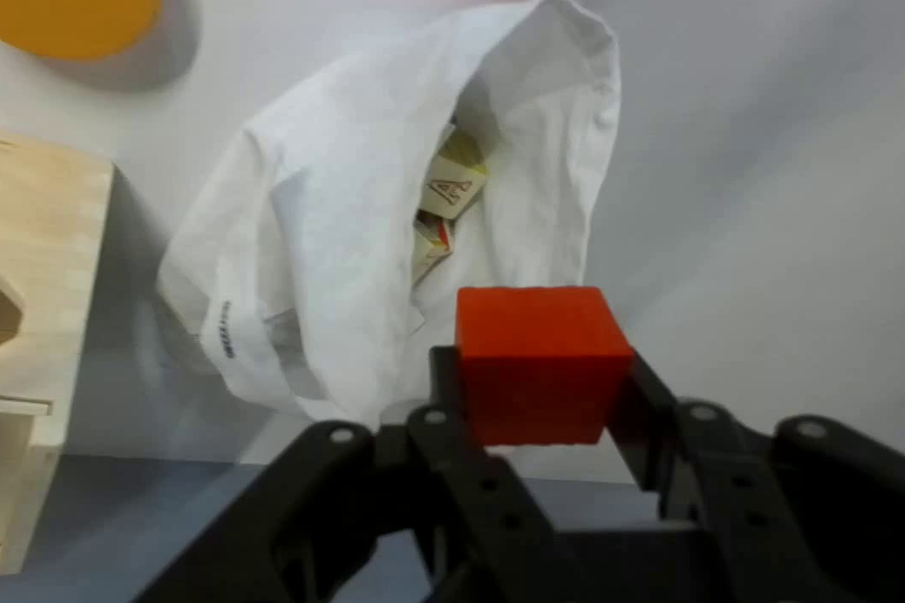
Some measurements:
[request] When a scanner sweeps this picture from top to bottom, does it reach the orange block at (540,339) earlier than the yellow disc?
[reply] no
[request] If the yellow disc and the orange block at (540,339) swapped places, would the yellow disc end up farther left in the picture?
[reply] no
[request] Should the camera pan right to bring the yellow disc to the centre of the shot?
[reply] no
